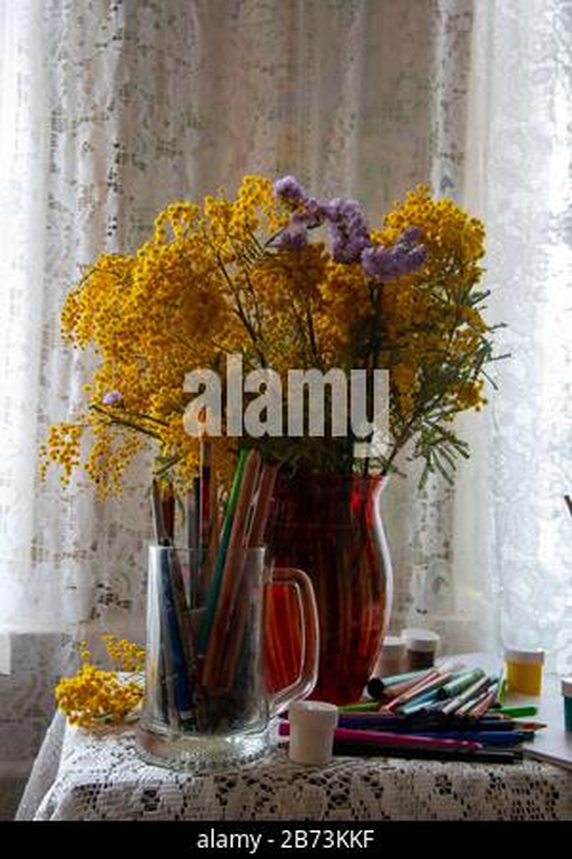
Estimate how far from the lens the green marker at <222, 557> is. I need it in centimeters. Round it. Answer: ~96 cm
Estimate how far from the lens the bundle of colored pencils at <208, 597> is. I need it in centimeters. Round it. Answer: ~95 cm
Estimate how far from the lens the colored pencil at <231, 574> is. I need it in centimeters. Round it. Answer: ~95 cm
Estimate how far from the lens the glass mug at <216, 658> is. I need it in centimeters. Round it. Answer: ~94 cm
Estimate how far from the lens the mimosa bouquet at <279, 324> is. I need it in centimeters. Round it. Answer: ~106 cm
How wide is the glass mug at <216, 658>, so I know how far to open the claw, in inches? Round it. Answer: ~4 in
